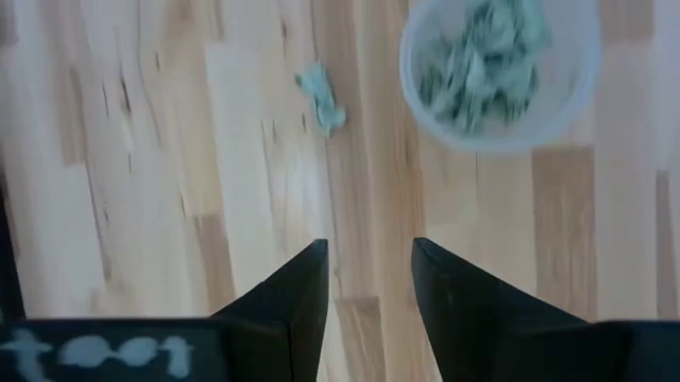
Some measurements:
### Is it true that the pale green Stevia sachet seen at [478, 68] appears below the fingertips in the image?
No.

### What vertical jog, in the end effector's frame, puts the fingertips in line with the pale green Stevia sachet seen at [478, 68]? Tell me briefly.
Approximately 57 mm up.

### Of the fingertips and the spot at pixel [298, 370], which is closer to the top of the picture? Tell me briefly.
The fingertips are nearer the top of the picture than the spot at pixel [298, 370].

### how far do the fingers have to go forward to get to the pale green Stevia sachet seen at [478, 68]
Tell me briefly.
Around 123 mm to go.

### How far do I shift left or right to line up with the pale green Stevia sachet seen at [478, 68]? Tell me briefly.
71 mm to the right, approximately.

